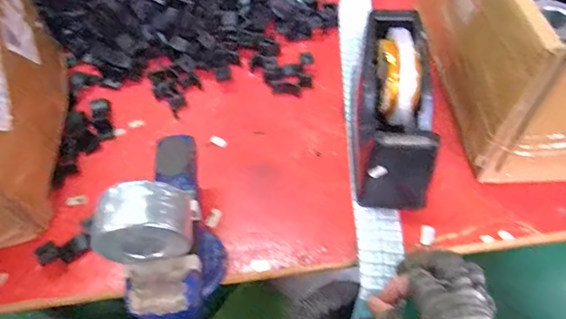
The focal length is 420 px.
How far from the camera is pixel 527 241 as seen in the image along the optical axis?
39.6cm

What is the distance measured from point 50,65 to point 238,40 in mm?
228

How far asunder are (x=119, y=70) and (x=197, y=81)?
107mm

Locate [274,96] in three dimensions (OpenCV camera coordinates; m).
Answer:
(-0.011, -0.078, 0.522)

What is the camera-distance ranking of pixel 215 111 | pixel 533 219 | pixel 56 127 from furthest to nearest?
pixel 215 111 > pixel 56 127 > pixel 533 219

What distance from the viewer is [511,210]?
1.358 feet

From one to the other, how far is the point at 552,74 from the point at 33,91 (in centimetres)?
46.5

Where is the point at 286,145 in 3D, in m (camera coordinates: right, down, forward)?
(0.004, -0.016, 0.480)

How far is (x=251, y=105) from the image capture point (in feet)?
1.703

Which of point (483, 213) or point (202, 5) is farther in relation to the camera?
point (202, 5)

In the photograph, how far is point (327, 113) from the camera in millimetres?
501

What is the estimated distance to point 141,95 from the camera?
1.732 ft

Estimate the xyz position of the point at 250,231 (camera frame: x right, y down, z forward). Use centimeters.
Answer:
(-3.2, 7.2, 42.0)

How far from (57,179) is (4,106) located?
10.6 cm

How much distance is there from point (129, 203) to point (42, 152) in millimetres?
211

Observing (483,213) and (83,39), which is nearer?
(483,213)

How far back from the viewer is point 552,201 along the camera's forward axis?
0.415 m

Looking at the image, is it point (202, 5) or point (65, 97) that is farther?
point (202, 5)

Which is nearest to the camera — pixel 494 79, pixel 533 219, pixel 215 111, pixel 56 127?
pixel 494 79

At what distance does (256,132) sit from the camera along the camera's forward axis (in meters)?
0.496

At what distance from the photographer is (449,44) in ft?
1.457

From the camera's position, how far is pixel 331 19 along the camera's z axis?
0.588m

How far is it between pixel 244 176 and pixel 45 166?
205 mm
